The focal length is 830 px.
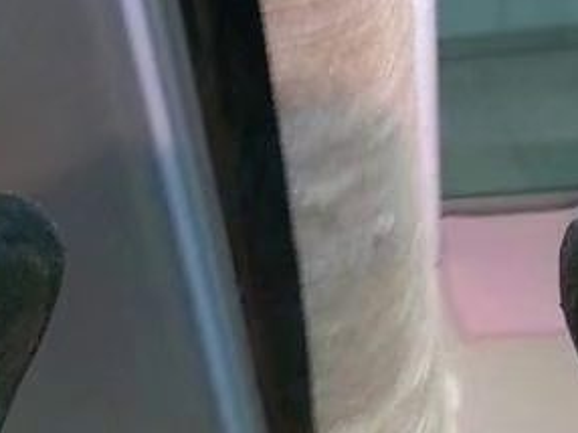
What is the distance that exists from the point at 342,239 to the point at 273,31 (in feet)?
0.138

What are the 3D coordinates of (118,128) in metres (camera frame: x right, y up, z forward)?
(-0.028, 0.014, 0.133)

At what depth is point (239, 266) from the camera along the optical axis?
0.485 feet

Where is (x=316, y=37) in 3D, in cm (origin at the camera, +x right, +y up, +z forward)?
(0.4, 2.8, 12.9)

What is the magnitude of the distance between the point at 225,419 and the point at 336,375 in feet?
0.083

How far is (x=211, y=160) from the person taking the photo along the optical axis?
0.136 m

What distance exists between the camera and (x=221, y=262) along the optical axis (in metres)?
0.147

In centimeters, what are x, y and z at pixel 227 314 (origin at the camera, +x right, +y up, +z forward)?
(-1.2, -1.8, 15.4)

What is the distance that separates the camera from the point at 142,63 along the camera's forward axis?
12.7 cm

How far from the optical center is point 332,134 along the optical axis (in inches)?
5.45

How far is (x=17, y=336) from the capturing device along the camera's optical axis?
8.8 cm

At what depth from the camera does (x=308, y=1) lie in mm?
125

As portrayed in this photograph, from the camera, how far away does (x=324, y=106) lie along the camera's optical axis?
135mm

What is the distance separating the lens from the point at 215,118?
132mm
